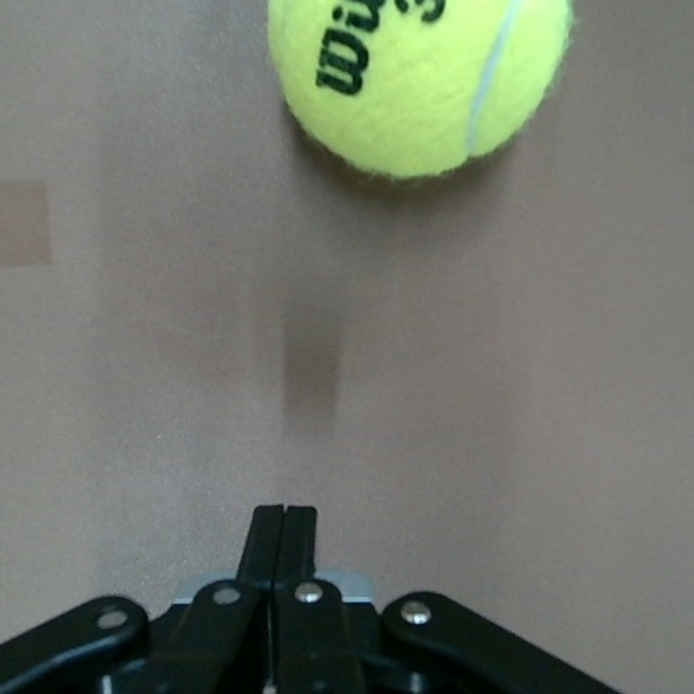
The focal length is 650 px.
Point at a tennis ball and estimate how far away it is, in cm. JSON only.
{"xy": [418, 7], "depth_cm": 12.6}
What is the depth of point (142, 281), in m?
0.188
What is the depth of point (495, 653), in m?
0.098
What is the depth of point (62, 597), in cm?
19.9
